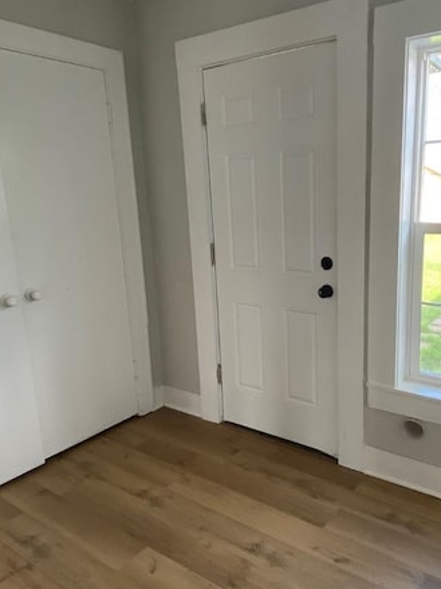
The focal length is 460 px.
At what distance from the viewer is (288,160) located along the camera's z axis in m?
2.16

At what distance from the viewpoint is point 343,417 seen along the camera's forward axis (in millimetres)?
2175

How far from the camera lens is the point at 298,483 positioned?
7.08ft

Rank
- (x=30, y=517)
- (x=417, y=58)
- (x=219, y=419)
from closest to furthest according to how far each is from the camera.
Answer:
(x=417, y=58)
(x=30, y=517)
(x=219, y=419)

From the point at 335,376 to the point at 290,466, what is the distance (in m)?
0.51

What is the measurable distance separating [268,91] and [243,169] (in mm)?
384

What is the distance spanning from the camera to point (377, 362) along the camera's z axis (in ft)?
6.56

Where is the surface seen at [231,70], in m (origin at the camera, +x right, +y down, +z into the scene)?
(0.07, -1.09, 2.29)

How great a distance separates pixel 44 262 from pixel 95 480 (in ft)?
3.57

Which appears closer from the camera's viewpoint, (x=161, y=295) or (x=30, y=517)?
(x=30, y=517)

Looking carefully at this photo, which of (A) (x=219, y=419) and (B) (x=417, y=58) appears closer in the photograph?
(B) (x=417, y=58)

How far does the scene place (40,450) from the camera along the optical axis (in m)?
2.51

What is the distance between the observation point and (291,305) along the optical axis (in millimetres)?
2323

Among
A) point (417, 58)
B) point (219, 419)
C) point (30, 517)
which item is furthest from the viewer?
point (219, 419)

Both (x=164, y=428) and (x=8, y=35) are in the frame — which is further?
(x=164, y=428)

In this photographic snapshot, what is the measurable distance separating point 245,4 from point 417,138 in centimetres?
105

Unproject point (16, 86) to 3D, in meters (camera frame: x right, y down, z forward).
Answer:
(-0.89, -0.93, 2.26)

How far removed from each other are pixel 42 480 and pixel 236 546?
1082mm

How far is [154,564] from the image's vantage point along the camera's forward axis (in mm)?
1799

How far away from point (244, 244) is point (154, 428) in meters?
1.22

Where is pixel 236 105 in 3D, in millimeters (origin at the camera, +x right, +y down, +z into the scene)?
(99, -930, 2306)

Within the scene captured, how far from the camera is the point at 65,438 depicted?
2.63m

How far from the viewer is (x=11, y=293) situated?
2.31 metres
